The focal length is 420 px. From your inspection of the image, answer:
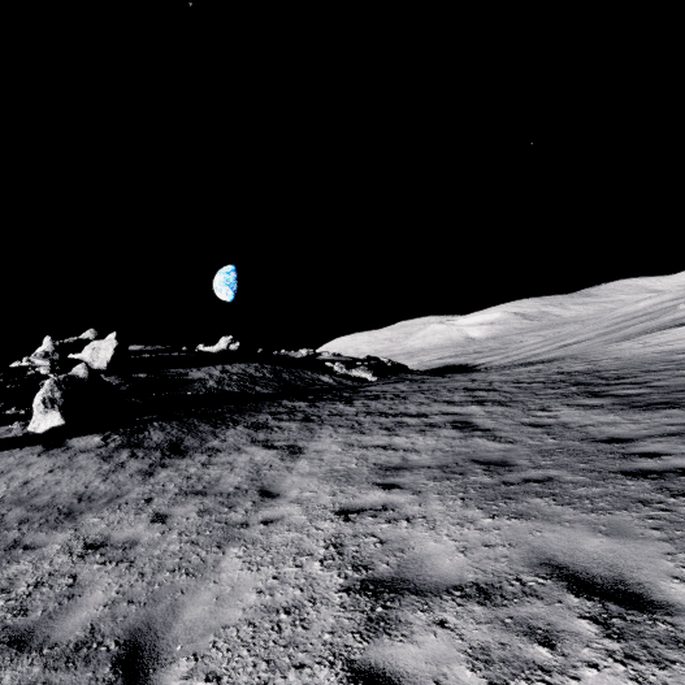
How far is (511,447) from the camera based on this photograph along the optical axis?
27.1ft

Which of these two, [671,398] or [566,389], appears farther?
[566,389]

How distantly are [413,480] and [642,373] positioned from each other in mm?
11732

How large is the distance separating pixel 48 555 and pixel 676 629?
8.02 m

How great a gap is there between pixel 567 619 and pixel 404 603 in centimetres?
134

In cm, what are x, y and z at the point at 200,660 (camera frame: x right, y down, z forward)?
(-123, 280, 360)

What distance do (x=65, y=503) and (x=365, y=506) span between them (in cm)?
682

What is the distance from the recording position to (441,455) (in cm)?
853

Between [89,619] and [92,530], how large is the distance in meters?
3.16

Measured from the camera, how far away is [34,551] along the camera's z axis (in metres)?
6.87

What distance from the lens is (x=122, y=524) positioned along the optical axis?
291 inches

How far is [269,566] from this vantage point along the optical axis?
5.03 m

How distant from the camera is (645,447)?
6.73 metres

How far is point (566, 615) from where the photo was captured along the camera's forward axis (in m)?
3.09

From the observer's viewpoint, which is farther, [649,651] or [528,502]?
[528,502]

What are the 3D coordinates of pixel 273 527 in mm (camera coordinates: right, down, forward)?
(-1025, 2807, 6234)

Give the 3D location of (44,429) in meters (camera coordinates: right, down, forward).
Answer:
(-10.46, 3.14, 14.94)

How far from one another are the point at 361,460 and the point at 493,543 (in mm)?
4942

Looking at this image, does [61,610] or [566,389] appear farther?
[566,389]

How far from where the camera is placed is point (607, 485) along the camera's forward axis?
5.35 meters

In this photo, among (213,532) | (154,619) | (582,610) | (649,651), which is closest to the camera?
(649,651)

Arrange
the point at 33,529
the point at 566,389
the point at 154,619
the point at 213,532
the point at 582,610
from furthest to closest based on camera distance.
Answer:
1. the point at 566,389
2. the point at 33,529
3. the point at 213,532
4. the point at 154,619
5. the point at 582,610

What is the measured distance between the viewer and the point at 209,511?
742 cm
